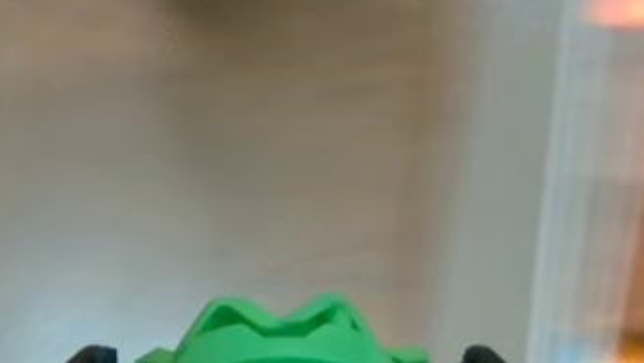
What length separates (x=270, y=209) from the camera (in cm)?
24.4

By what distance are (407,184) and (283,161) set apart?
0.052m

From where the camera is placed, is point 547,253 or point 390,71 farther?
point 390,71

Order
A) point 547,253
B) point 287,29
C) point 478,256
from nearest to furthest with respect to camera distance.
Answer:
point 547,253
point 287,29
point 478,256

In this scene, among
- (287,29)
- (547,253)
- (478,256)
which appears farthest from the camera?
(478,256)

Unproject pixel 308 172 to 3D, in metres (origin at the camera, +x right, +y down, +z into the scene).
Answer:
(-0.006, -0.004, 0.246)

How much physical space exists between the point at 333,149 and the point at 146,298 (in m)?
0.093

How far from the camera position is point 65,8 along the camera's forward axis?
0.718 ft

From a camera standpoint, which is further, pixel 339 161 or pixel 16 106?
pixel 339 161

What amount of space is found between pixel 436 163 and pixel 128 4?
13.6cm

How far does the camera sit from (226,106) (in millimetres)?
236

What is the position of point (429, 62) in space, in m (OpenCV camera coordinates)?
(0.043, -0.048, 0.254)

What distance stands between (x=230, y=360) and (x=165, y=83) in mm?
169

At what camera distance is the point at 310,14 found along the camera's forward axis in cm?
24.1

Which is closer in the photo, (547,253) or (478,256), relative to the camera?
(547,253)

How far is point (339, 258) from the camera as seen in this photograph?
252mm

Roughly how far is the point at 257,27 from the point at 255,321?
0.554ft

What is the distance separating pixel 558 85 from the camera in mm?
226

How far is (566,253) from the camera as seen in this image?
0.669ft

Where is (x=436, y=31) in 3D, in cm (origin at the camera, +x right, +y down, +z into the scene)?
(4.6, -6.1, 25.3)

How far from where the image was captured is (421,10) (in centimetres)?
25.1

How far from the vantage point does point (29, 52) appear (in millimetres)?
217

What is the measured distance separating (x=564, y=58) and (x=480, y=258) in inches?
3.32
